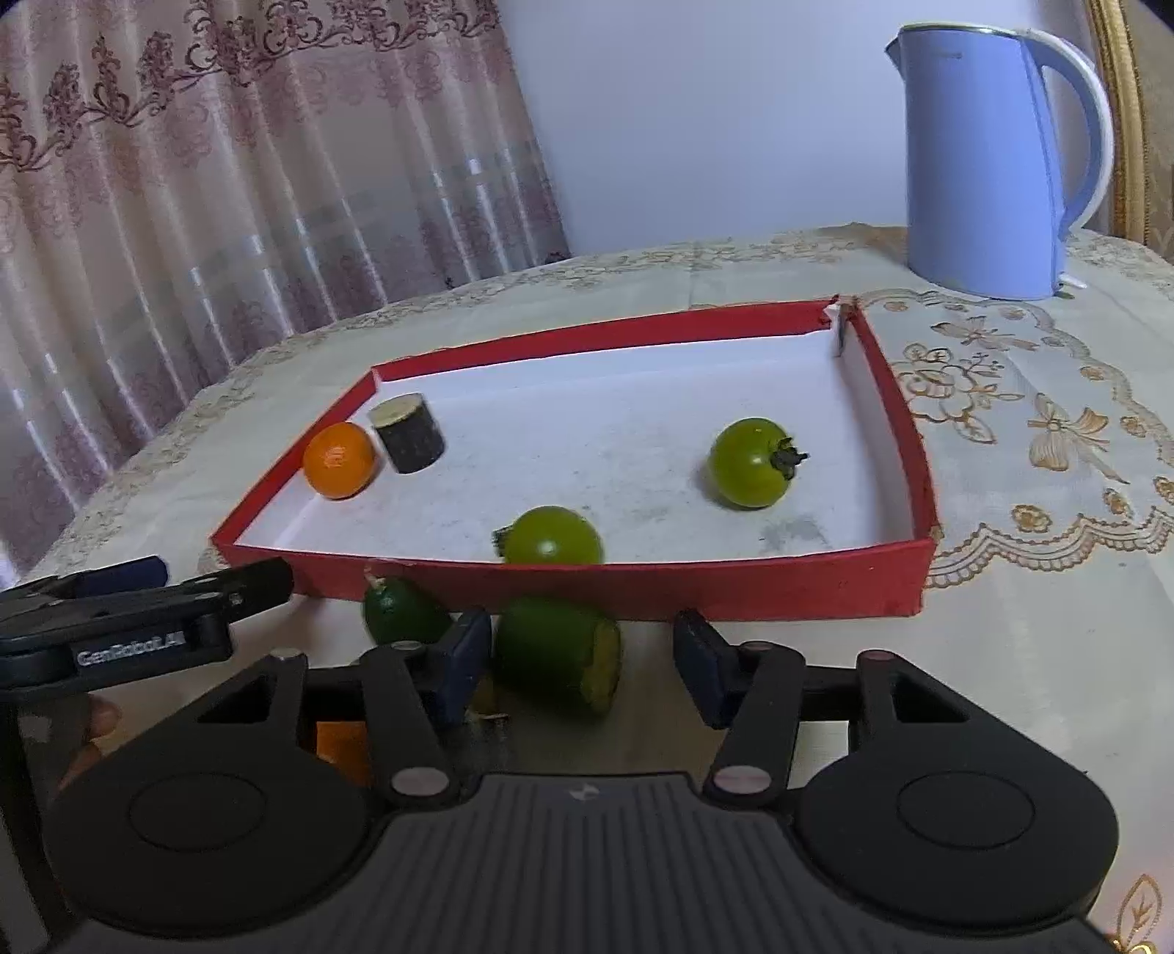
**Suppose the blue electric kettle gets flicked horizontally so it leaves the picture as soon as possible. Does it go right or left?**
right

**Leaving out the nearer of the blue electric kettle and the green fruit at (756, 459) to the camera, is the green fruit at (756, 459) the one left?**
no

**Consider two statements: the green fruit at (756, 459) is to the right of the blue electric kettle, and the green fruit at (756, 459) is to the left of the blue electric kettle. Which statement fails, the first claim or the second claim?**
the first claim

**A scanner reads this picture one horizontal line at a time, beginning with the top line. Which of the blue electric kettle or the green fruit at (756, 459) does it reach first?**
the blue electric kettle

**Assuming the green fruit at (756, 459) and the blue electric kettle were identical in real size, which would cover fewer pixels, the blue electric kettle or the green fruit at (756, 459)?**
the blue electric kettle

